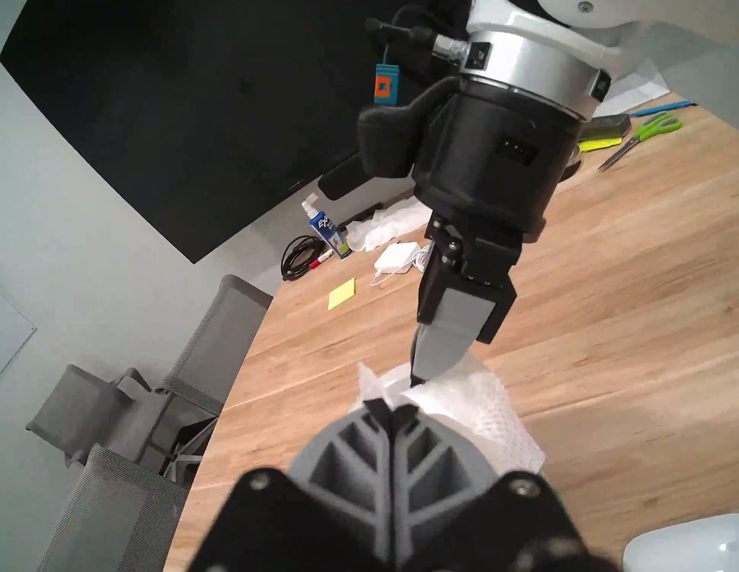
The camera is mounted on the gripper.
<question>Give an estimate of the distance between pixel (x=620, y=257) and pixel (x=550, y=509).
Options: 19 cm | 52 cm | 37 cm | 26 cm</question>
<answer>52 cm</answer>
<question>From this vantage point, how far off is pixel (x=101, y=19)?
Options: 171 cm | 78 cm</question>
<answer>78 cm</answer>
<question>camera to pixel (x=97, y=330) distance pls
Options: 281 cm | 179 cm</question>
<answer>179 cm</answer>
<question>What depth would a depth sensor at the camera report for pixel (x=620, y=257)?
Options: 32 cm | 68 cm | 47 cm</question>
<answer>47 cm</answer>
<question>Is pixel (x=460, y=183) at less than 10 cm from the camera?
Options: Yes | No</question>
<answer>No</answer>
<question>For my depth test, please say which of pixel (x=550, y=509) and pixel (x=64, y=525) is the farther object.
Options: pixel (x=550, y=509) | pixel (x=64, y=525)</question>
<answer>pixel (x=64, y=525)</answer>
<question>Find the depth of pixel (x=473, y=288).
Options: 17 cm | 37 cm</question>
<answer>17 cm</answer>
